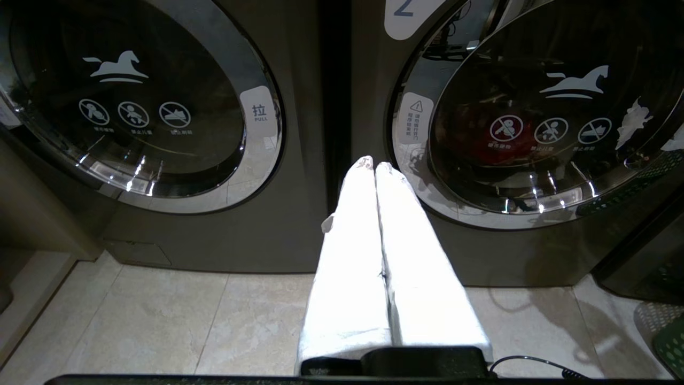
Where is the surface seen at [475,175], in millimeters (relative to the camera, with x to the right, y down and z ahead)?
(272, -39, 692)

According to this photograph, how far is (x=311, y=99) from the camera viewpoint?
2.023 ft

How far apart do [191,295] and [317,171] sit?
23.01 inches

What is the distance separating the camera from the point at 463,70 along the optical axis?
0.528 metres

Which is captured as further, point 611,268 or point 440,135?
point 611,268

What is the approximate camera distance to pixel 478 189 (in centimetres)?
71.1

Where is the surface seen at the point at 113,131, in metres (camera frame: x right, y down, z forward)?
(-0.433, -0.123, 0.670)

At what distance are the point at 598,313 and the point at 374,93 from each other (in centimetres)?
89.4

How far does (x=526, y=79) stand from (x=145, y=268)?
1.121 metres

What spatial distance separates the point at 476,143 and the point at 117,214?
0.838 m

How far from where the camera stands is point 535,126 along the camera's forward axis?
23.36 inches

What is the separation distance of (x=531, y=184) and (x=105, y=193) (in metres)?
0.918

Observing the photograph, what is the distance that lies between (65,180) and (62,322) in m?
0.470

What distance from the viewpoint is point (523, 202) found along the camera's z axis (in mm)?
726

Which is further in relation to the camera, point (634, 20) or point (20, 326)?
point (20, 326)

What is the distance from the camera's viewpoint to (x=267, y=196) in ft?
2.578

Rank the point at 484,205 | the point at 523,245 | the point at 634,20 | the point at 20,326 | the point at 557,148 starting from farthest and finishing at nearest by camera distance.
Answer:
the point at 20,326, the point at 523,245, the point at 484,205, the point at 557,148, the point at 634,20

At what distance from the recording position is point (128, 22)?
518 mm

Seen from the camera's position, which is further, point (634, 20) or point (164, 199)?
point (164, 199)

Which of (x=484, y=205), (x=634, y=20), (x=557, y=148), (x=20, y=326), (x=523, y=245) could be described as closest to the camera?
(x=634, y=20)

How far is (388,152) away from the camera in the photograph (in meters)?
0.655

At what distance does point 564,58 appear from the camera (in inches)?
19.95

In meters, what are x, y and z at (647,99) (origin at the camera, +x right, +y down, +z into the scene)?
(0.493, -0.151, 0.548)
